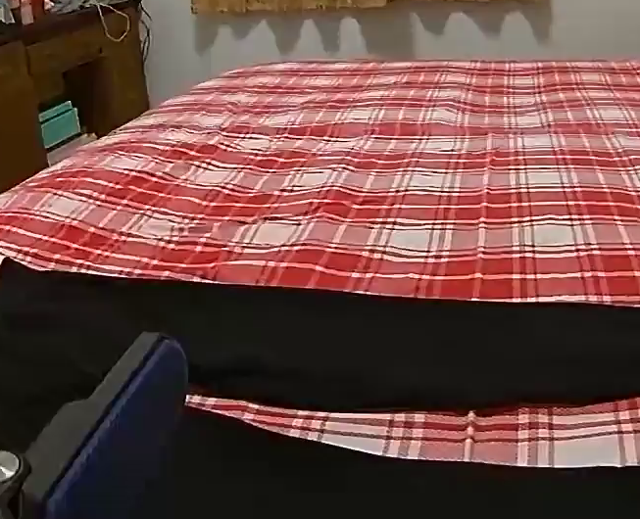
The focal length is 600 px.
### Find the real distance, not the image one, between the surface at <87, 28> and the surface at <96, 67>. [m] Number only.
0.18

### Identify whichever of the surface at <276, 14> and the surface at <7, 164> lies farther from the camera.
surface at <276, 14>

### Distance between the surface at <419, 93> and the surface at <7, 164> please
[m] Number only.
1.48

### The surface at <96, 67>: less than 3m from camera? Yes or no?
yes

